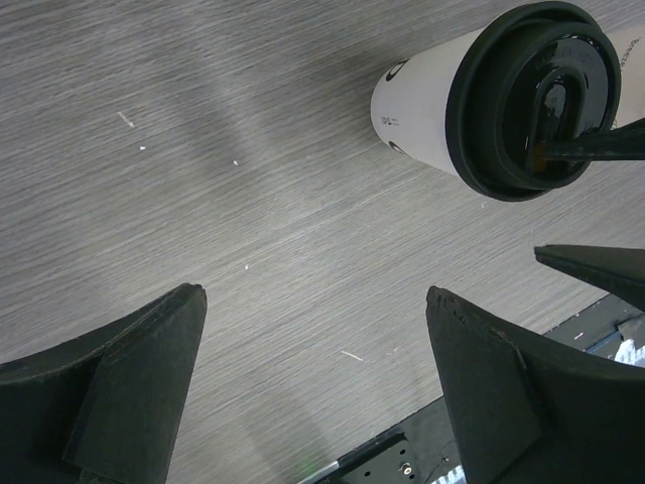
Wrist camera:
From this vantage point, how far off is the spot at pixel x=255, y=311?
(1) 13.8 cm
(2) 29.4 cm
(2)
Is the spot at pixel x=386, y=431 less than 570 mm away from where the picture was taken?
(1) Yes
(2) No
(1)
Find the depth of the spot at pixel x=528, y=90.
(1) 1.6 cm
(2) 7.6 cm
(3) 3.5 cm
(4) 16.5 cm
(4)
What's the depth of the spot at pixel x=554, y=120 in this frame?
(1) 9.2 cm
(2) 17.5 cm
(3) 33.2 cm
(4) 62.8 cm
(2)
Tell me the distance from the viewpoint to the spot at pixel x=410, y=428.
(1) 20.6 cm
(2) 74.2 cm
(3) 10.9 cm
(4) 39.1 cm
(4)
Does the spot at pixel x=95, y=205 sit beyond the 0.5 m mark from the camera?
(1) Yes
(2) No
(2)
